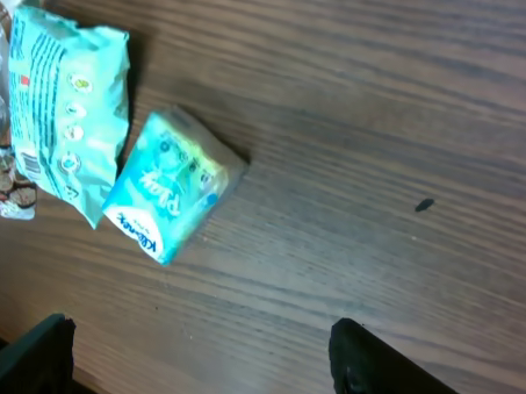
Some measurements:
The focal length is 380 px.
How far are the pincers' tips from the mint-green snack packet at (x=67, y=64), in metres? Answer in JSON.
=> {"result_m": 0.141}
